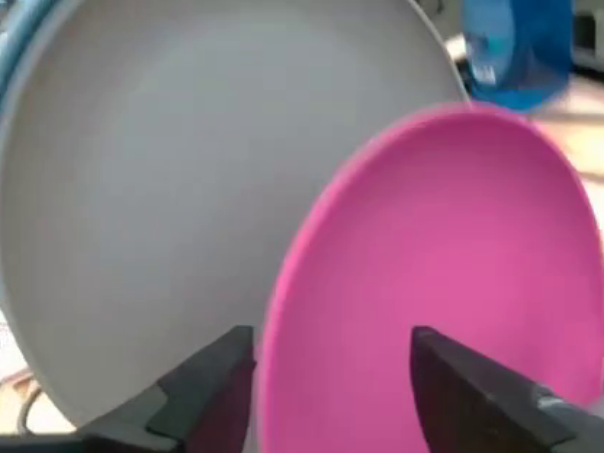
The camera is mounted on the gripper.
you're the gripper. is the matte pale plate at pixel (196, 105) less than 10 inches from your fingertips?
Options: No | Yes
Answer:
Yes
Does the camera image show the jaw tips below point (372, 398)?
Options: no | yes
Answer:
no
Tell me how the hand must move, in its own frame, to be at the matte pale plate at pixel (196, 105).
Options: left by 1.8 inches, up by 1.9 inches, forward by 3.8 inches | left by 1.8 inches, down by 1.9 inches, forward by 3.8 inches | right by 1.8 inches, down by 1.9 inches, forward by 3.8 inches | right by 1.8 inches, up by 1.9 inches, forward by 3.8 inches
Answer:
left by 1.8 inches, up by 1.9 inches, forward by 3.8 inches
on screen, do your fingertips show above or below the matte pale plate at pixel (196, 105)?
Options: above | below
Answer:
below
